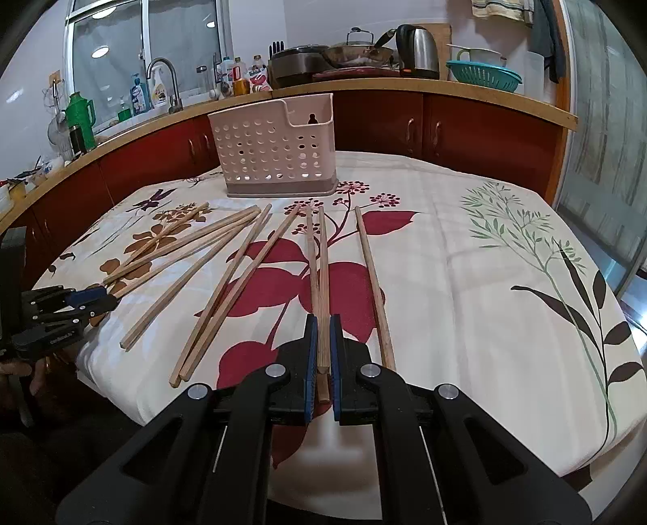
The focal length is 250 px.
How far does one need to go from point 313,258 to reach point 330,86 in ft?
2.49

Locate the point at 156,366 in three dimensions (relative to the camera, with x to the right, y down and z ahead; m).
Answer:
(-0.133, 0.084, 0.151)

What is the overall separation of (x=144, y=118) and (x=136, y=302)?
4.509 ft

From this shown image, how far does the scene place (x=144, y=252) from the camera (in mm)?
285

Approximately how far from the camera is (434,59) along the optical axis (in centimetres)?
57.6

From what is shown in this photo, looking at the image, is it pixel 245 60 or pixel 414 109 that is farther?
pixel 245 60

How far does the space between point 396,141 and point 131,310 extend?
0.74 m

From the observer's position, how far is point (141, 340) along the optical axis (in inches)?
6.70

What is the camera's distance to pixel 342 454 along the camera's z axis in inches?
4.13

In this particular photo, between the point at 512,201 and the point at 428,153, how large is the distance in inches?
14.47

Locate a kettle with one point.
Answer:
(418, 51)

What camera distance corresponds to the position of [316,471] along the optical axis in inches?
3.84

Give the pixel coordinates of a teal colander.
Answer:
(483, 75)

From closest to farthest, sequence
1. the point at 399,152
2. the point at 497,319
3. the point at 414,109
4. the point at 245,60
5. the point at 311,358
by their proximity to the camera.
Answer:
1. the point at 311,358
2. the point at 497,319
3. the point at 414,109
4. the point at 399,152
5. the point at 245,60

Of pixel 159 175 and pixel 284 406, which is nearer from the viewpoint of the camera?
pixel 284 406

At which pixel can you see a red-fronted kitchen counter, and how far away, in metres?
(445,89), 0.463 metres

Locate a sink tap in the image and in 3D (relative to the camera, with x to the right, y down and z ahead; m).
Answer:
[176, 85], at (-0.791, -0.933, 0.907)

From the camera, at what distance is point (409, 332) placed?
165mm

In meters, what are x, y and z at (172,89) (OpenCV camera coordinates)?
(-0.896, -1.005, 1.003)

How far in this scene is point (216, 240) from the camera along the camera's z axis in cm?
28.4

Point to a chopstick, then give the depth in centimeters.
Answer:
(322, 283), 20.6 centimeters

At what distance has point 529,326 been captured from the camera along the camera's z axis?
0.486 feet
